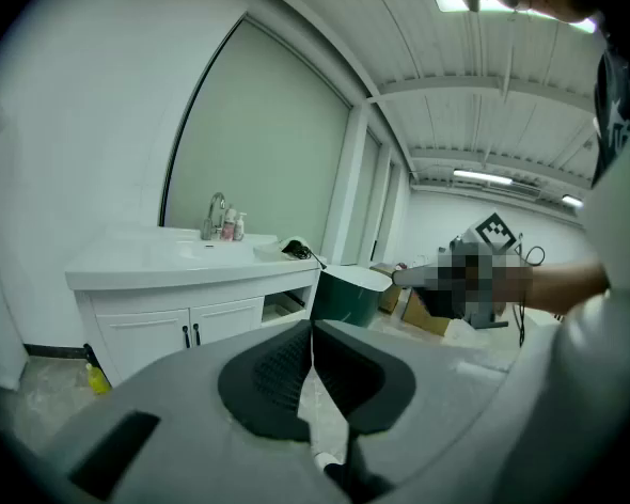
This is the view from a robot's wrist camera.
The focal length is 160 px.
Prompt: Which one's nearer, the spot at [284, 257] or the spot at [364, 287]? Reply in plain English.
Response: The spot at [284, 257] is closest.

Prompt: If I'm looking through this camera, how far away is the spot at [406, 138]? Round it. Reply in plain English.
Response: Roughly 8 ft from the viewpoint.

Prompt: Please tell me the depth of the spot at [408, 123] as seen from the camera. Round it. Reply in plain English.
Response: 6 ft, roughly.

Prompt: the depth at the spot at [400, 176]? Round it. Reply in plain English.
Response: About 10 ft from the camera.

